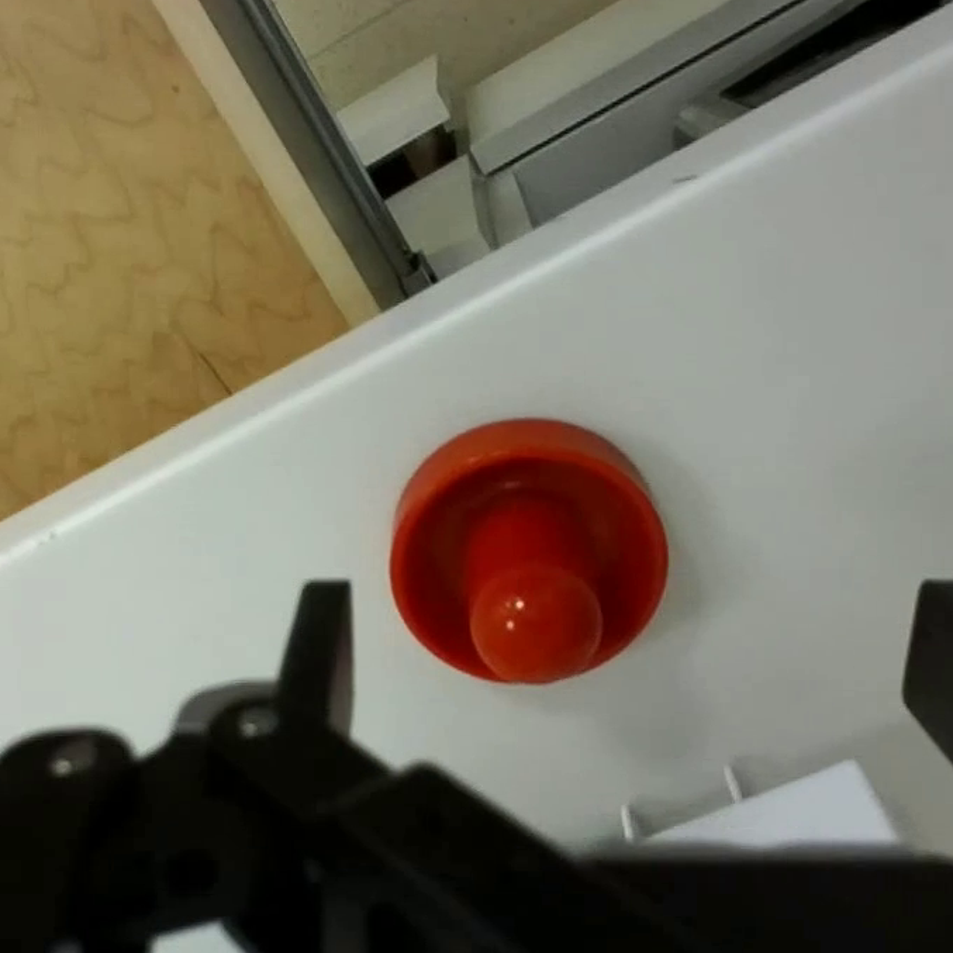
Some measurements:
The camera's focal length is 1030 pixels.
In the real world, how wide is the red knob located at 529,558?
Approx. 7.3 centimeters

